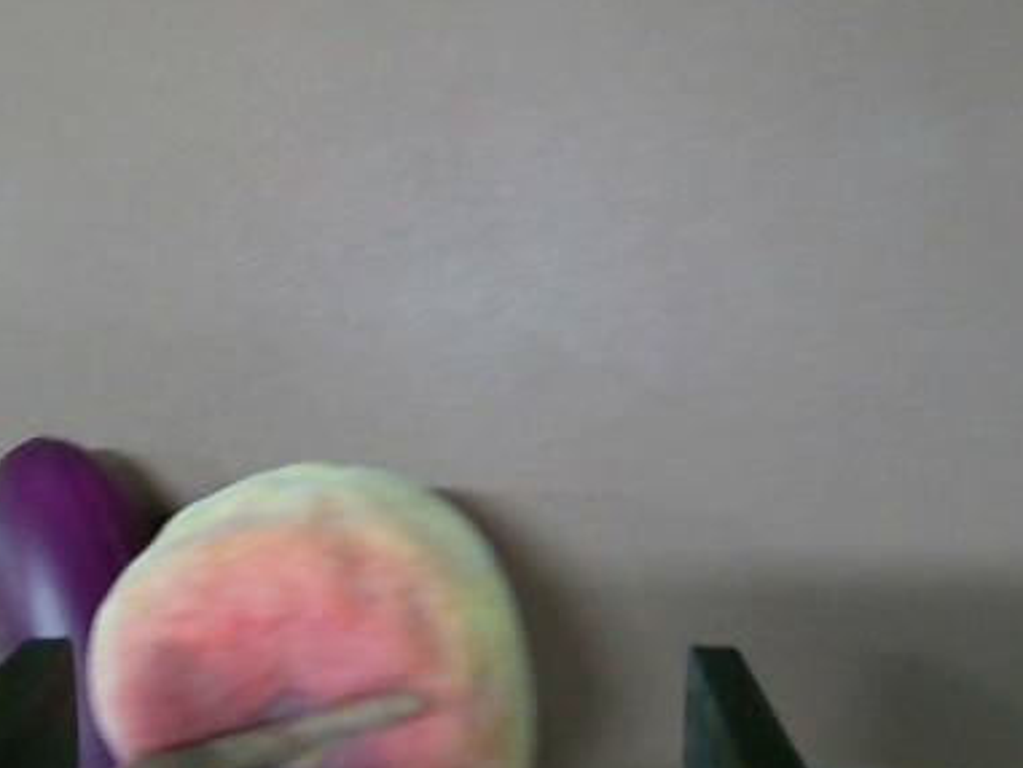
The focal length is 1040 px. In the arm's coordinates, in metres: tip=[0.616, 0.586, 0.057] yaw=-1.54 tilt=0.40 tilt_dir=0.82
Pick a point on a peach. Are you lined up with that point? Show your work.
Peach: pixel (312, 691)
Spot straight below the gripper: (389, 669)
Error right in the image ≈ -0.011 m
Error up in the image ≈ -0.004 m
Image right, in the arm's axes = (cos(yaw), sin(yaw)) = (cos(-1.54), sin(-1.54)) = (0.031, -1.000)
Image up, in the arm's axes = (-sin(yaw), cos(yaw)) = (1.000, 0.031)
Move = error right × image right + error up × image up = -0.011 × (0.031, -1.000) + (-0.004) × (1.000, 0.031) = (-0.004, 0.011) m
New position = tip + move = (0.616, 0.586) + (-0.004, 0.011) = (0.612, 0.597) m
Length of the move = √((-0.004)² + 0.011²) = 0.012 m
Lined up (within 0.02 m)? 0.012 < 0.02, so yes
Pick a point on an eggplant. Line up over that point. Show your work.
Eggplant: pixel (44, 557)
Spot straight below the gripper: (389, 669)
Error right in the image ≈ -0.086 m
Error up in the image ≈ 0.014 m
Image right, in the arm's axes = (cos(yaw), sin(yaw)) = (cos(-1.54), sin(-1.54)) = (0.031, -1.000)
Image up, in the arm's axes = (-sin(yaw), cos(yaw)) = (1.000, 0.031)
Move = error right × image right + error up × image up = -0.086 × (0.031, -1.000) + 0.014 × (1.000, 0.031) = (0.011, 0.086) m
New position = tip + move = (0.616, 0.586) + (0.011, 0.086) = (0.627, 0.672) m
Length of the move = √(0.011² + 0.086²) = 0.087 m
Lined up already (within 0.02 m)? 0.087 ≥ 0.02, so no
